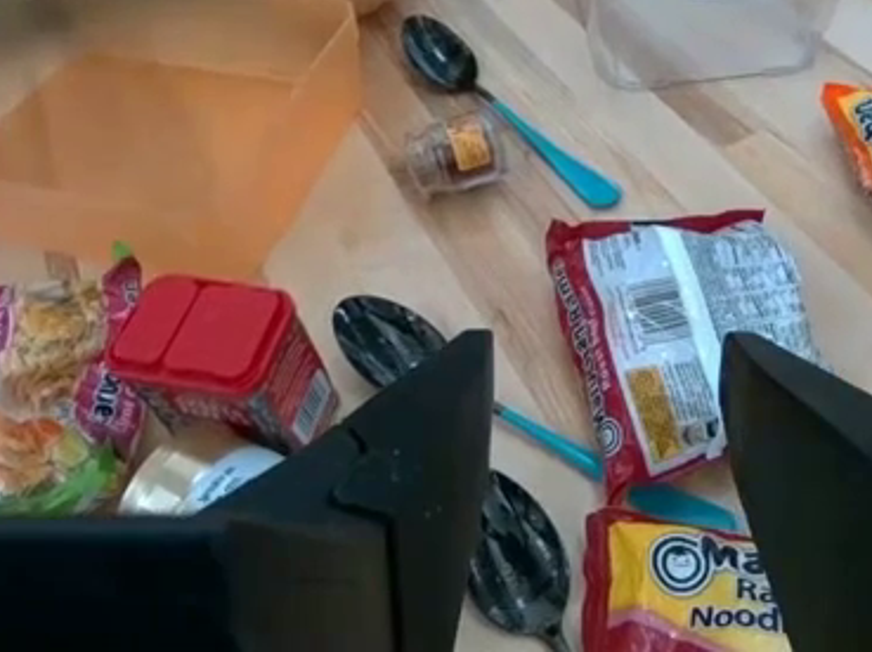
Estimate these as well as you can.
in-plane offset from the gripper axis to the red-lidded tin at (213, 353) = 5.2 inches to the left / 3.5 inches down
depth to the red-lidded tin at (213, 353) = 11.4 inches
